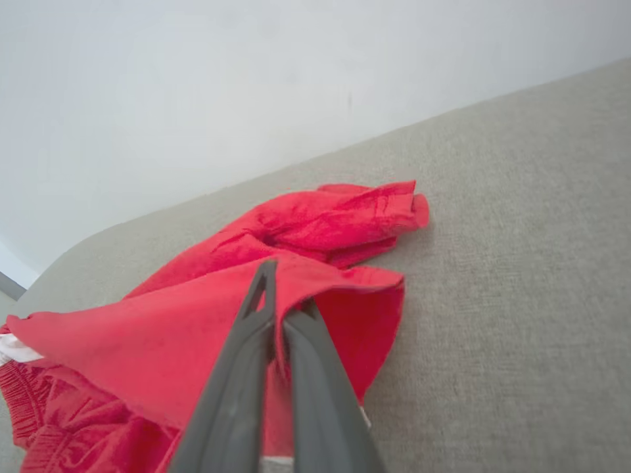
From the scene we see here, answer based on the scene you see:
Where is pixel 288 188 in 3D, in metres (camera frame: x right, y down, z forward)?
(-0.029, -0.050, 0.345)

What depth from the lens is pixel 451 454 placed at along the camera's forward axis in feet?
0.383

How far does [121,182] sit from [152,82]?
239 millimetres

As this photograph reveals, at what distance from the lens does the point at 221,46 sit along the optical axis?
1.519 feet

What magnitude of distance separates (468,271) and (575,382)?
0.214 ft

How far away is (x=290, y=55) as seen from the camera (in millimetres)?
458

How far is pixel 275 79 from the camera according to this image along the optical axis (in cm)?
48.0

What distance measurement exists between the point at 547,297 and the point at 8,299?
1368 mm

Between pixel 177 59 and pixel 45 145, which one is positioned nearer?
pixel 177 59

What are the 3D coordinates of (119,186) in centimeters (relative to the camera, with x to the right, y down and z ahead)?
(-40.9, -10.5, 65.6)

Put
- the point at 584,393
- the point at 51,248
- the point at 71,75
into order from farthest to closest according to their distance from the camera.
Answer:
1. the point at 51,248
2. the point at 71,75
3. the point at 584,393

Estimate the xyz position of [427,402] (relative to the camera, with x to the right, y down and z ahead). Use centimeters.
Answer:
(4.7, 6.9, 13.3)

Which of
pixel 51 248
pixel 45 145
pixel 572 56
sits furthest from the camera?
pixel 51 248

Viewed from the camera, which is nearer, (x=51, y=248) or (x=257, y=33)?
(x=257, y=33)

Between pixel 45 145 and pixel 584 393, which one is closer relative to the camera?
pixel 584 393

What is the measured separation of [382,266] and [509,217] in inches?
2.84

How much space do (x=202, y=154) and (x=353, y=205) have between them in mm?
461

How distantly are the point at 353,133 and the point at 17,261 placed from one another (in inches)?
42.58

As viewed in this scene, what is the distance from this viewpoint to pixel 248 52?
0.463 metres

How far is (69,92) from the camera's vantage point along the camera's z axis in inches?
21.36

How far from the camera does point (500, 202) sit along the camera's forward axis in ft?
0.645

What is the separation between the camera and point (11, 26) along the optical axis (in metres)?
0.482

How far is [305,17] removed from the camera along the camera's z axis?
0.428m
